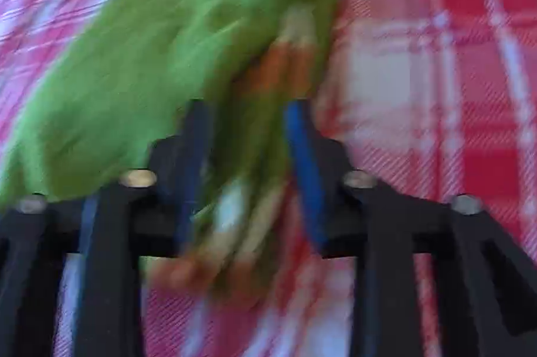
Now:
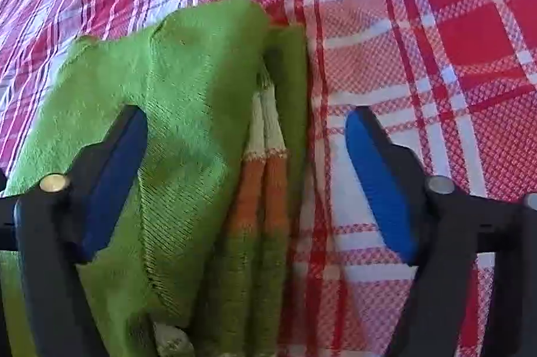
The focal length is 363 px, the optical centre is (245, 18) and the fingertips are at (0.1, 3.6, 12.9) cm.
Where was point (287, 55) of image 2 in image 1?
out of view
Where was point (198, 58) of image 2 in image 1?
out of view
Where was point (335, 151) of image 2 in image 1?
[348, 58]
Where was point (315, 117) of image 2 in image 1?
[336, 36]
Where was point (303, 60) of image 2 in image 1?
out of view
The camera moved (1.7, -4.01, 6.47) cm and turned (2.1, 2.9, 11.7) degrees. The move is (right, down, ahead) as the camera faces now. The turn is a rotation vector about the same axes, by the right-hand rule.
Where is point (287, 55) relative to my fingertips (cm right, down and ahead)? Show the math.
Match in image 1: out of view, so can't triangulate
Depth by eye: about 19.4 cm
Right of the camera = (x - centre x) * depth / focal length = (287 - 245) * 19.4 / 363 = 2.2 cm
Down from the camera = (y - centre y) * depth / focal length = (55 - 18) * 19.4 / 363 = 2.0 cm
From the fingertips = (right, down, depth) - fingertips = (2.2, 2.0, 19.4) - (0.1, 3.6, 12.9) = (2.1, -1.6, 6.5) cm
Between the fingers? no
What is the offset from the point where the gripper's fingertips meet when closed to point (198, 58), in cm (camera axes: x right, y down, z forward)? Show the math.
Match in image 1: out of view, so can't triangulate
Depth by eye: about 18.6 cm
Right of the camera = (x - centre x) * depth / focal length = (198 - 245) * 18.6 / 363 = -2.4 cm
Down from the camera = (y - centre y) * depth / focal length = (58 - 18) * 18.6 / 363 = 2.0 cm
From the fingertips = (right, down, depth) - fingertips = (-2.4, 2.0, 18.6) - (0.1, 3.6, 12.9) = (-2.5, -1.6, 5.7) cm
Between the fingers? no
